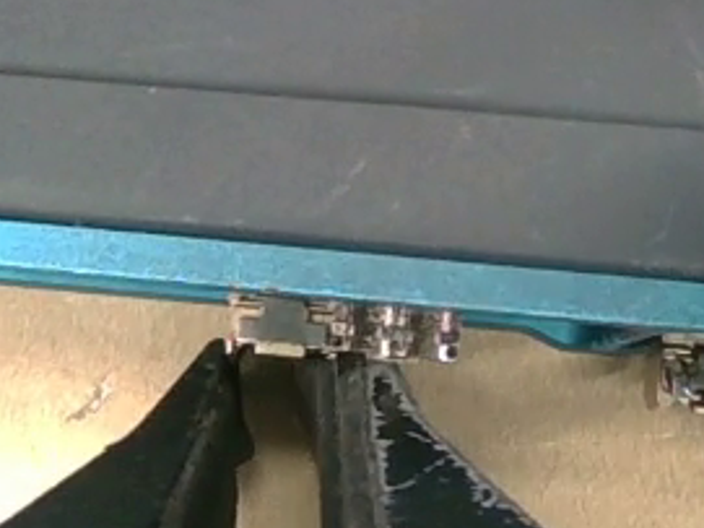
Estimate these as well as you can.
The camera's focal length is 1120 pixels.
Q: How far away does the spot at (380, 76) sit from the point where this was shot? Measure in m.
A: About 0.121 m.
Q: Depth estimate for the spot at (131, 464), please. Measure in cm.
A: About 10.3 cm.
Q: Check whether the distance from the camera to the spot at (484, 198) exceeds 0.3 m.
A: No.
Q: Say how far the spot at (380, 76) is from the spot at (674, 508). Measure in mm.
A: About 73 mm.
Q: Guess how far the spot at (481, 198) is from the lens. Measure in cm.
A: About 11.8 cm.
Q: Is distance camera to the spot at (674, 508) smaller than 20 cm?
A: Yes.
